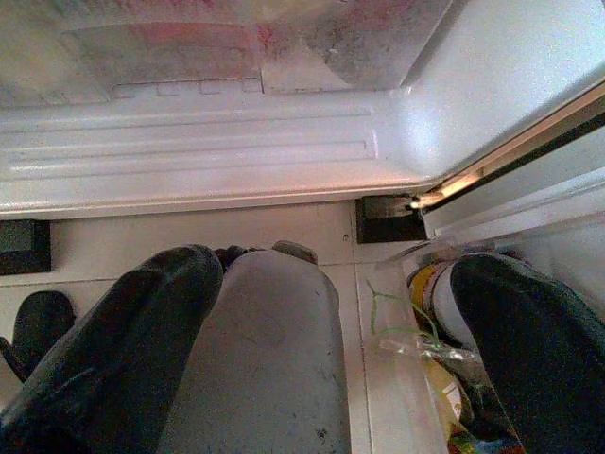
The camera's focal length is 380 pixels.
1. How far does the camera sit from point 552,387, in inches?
2.7 in.
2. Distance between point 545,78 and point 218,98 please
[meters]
0.329 m.
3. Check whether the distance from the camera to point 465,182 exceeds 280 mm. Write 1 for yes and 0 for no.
1
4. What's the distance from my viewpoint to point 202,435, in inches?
3.4 in.
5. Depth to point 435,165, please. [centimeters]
44.0 cm.
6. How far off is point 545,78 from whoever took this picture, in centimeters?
26.0 cm.
